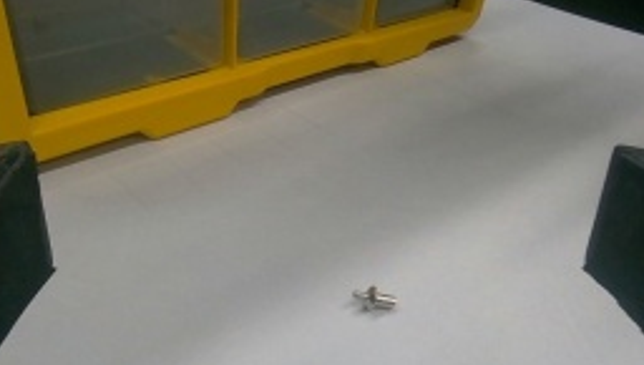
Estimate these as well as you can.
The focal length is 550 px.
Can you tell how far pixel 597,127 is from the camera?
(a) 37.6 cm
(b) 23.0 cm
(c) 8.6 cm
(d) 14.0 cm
a

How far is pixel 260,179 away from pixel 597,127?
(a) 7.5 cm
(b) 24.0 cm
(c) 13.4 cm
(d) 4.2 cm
b

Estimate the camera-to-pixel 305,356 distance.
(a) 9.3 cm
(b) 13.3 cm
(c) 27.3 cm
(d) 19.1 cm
d

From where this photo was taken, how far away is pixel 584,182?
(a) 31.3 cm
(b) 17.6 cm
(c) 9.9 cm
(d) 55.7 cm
a

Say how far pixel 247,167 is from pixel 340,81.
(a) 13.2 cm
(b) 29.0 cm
a

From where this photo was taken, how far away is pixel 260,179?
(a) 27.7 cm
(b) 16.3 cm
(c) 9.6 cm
a

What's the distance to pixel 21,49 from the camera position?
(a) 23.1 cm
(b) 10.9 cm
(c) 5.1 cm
a

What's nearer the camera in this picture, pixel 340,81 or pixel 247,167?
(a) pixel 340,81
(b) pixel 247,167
b

